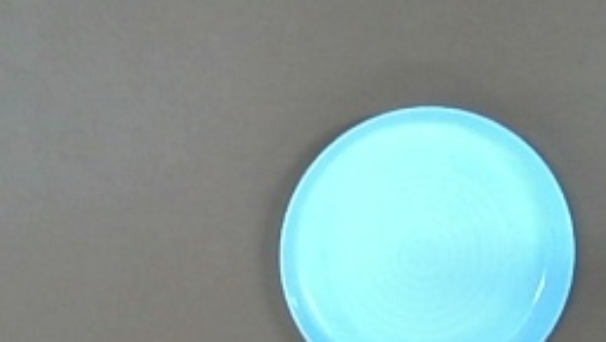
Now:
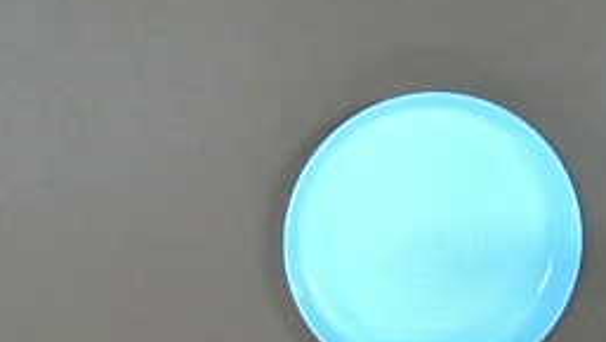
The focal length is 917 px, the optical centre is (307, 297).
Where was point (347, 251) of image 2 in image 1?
[343, 263]
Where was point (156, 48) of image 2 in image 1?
[154, 64]
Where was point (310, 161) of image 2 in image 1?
[305, 175]
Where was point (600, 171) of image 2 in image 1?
[592, 183]
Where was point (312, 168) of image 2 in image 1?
[307, 182]
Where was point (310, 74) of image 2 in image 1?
[305, 89]
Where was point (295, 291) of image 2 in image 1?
[292, 304]
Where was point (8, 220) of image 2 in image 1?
[7, 234]
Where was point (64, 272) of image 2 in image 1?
[63, 285]
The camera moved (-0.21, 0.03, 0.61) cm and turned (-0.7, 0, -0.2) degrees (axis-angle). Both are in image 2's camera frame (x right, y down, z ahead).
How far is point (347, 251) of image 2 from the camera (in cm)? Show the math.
In image 1: (343, 263)
Lens distortion: small
Corrected for the turn = (343, 263) rotated by (0.7, 0, 0.2) degrees = (343, 252)
Parallax in x = 343 - 347 = -4 px, too small to triangulate
Estimated depth ≈ 58.3 cm
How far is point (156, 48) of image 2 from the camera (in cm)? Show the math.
In image 1: (154, 64)
Lens distortion: small
Corrected for the turn = (154, 64) rotated by (0.7, 0, 0.2) degrees = (154, 52)
Parallax in y = 52 - 48 = 4 px, too small to triangulate
Estimated depth ≈ 56.9 cm
